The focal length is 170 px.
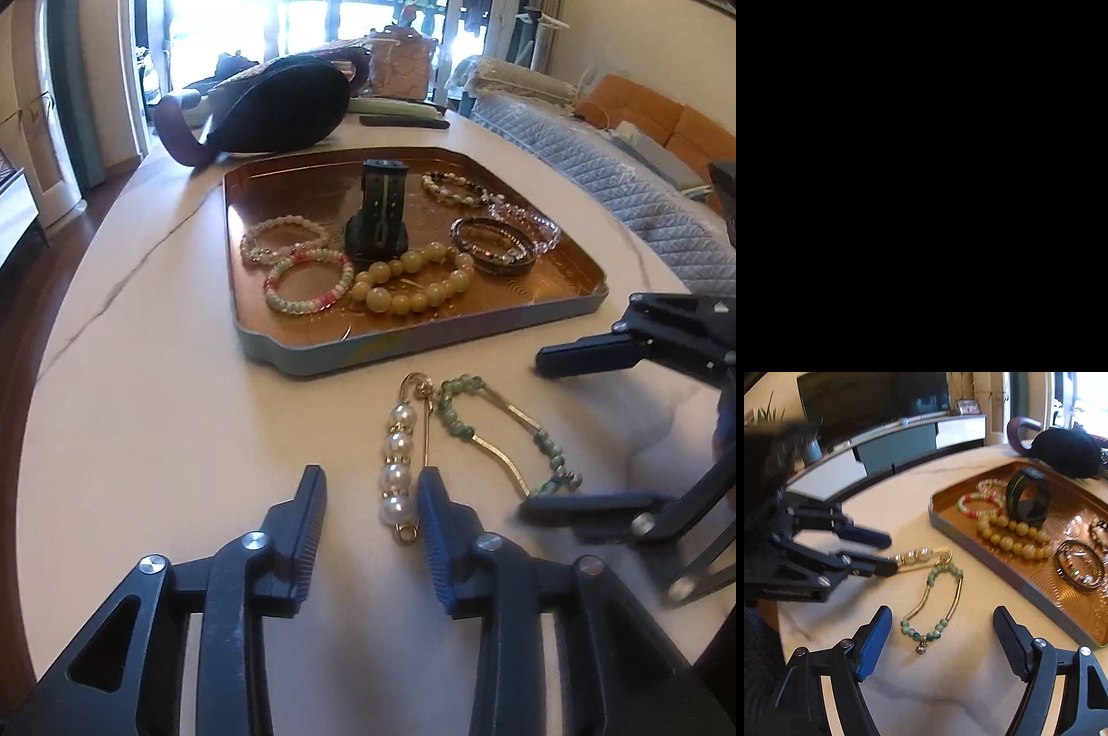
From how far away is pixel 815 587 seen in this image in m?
0.088

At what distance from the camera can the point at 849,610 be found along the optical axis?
14.2 cm

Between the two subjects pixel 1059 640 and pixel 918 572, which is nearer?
pixel 1059 640

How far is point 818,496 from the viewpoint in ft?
2.833

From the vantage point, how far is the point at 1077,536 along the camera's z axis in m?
0.149

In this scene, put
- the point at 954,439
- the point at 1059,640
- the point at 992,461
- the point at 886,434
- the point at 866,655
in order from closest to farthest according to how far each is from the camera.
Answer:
the point at 866,655, the point at 1059,640, the point at 992,461, the point at 886,434, the point at 954,439

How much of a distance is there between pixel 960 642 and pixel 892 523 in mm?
156

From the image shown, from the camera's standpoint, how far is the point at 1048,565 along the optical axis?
135mm

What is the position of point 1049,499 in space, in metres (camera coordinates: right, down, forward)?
(0.137, -0.065, 0.151)

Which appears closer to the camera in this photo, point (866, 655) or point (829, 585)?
point (866, 655)

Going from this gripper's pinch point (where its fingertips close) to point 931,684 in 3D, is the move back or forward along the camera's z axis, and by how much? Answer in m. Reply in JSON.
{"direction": "back", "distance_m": 0.032}

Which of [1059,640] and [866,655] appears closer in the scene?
[866,655]

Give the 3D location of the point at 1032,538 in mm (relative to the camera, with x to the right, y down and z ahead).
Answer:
(112, -17, 157)

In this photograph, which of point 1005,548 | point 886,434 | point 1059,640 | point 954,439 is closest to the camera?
point 1059,640

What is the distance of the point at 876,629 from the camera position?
0.294ft

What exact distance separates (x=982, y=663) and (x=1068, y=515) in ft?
0.721

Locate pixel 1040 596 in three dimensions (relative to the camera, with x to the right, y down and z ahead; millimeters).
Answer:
(86, 32, 106)

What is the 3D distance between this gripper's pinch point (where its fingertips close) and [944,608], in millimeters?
4

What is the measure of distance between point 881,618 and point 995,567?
0.099 m

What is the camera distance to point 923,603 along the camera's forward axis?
13.5 cm

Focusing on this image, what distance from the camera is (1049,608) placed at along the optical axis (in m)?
0.102

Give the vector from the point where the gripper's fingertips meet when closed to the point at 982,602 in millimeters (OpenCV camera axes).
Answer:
(31, -4, 1)

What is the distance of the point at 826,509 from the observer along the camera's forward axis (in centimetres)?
15.1

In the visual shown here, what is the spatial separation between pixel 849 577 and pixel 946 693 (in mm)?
139

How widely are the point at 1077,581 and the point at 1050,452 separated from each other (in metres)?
0.281

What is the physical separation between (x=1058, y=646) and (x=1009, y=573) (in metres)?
0.075

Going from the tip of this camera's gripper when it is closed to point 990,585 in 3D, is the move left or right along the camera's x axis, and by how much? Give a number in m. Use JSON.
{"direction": "right", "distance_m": 0.041}
